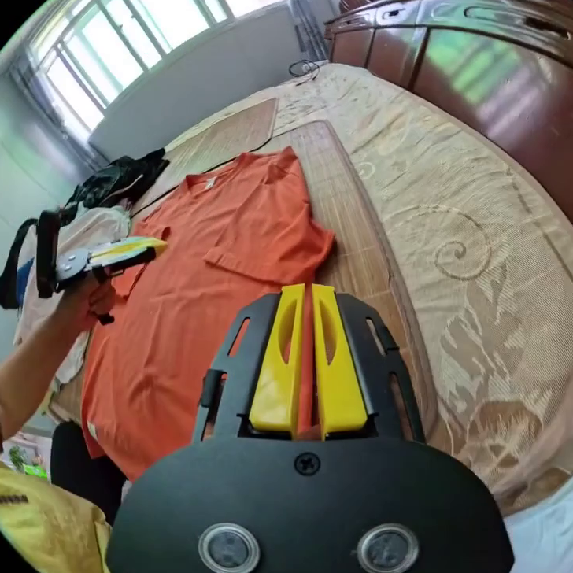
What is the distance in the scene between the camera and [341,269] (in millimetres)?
285

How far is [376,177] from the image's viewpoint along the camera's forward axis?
33.4cm

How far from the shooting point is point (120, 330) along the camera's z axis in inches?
17.73

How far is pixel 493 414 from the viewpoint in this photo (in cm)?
12.2

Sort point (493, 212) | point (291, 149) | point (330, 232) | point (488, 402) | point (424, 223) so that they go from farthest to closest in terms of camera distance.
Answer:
1. point (291, 149)
2. point (330, 232)
3. point (424, 223)
4. point (493, 212)
5. point (488, 402)

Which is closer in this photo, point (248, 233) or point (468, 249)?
point (468, 249)

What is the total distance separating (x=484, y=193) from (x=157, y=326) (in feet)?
1.834

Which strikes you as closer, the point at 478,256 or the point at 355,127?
the point at 478,256

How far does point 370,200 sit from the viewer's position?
0.323 metres

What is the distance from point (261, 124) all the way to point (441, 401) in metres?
0.965

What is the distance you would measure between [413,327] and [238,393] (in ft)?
0.677

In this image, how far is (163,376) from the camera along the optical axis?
325mm

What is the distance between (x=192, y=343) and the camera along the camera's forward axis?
33.2 centimetres

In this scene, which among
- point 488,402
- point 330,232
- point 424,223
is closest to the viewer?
point 488,402

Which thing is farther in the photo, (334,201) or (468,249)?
(334,201)

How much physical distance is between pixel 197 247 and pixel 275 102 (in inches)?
35.75

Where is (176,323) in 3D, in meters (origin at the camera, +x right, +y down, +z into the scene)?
(-0.200, 0.063, 0.370)

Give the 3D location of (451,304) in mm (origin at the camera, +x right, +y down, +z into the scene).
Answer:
(175, 17, 190)

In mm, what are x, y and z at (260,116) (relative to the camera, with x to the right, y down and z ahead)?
(-137, -748, 804)

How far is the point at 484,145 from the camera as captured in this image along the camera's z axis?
0.183 m

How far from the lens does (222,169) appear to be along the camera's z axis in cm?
60.4

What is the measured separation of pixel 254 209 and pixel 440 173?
34.3 centimetres

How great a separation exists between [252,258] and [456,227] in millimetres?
306
